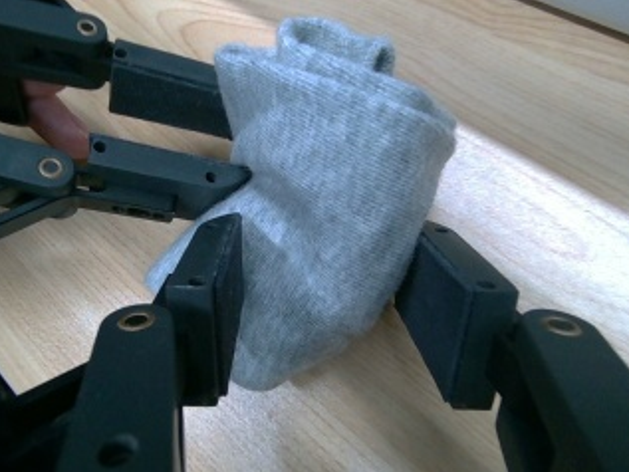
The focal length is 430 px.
Operator: If I'm looking through this camera, how far away is point (524,395)? Use metres. No need to be exact.
Robot: 0.06
Operator: What's the z-distance of point (495,322) from the camera? Use metres. No need to be exact.
Robot: 0.07
Operator: How far off is point (163,153) from point (463,108)? Use metres. No need to be exact.
Robot: 0.09
